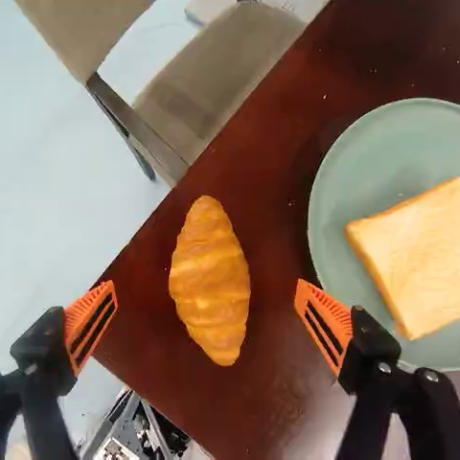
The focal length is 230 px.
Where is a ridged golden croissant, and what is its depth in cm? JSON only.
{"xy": [210, 275], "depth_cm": 17.6}
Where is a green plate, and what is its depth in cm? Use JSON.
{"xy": [410, 144], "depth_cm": 22.6}
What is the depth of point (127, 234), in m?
0.94
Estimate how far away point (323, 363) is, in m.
0.21
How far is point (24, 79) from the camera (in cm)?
98.6
